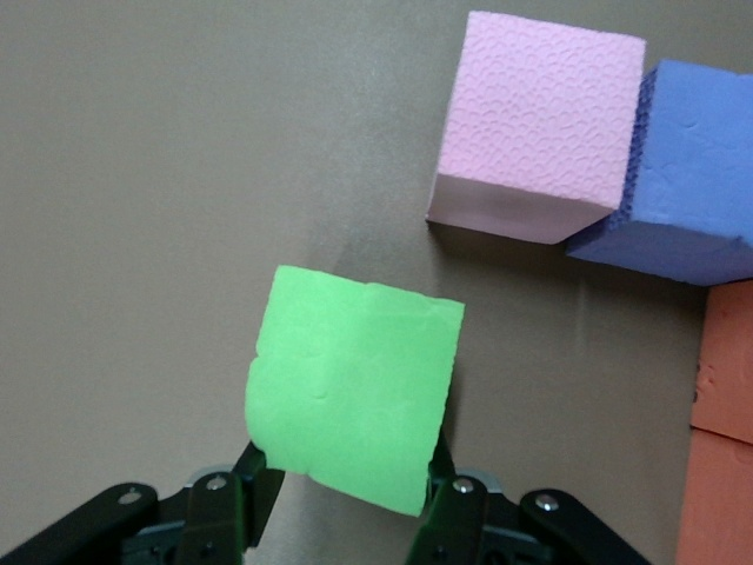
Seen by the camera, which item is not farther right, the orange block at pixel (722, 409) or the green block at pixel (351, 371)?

the green block

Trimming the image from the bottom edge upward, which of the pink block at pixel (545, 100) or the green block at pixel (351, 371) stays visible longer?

the pink block

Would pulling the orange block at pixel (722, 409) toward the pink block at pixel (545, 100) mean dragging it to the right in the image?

no

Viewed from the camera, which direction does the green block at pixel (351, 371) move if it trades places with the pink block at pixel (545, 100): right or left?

right

